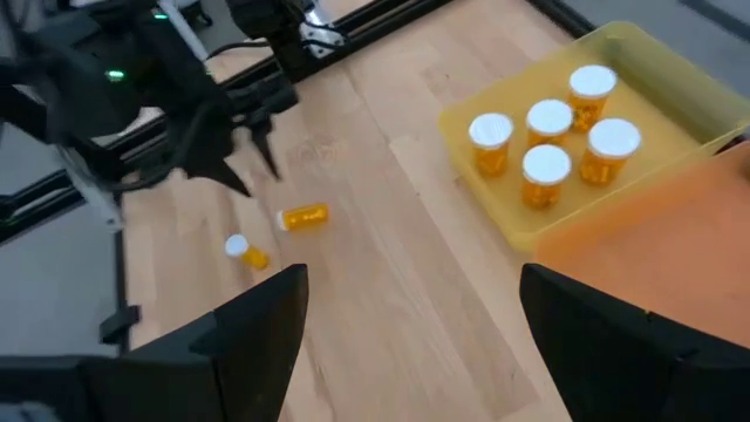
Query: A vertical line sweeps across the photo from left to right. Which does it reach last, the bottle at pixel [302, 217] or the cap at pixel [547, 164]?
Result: the cap
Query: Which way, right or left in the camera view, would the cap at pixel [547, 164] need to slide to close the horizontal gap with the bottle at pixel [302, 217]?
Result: left
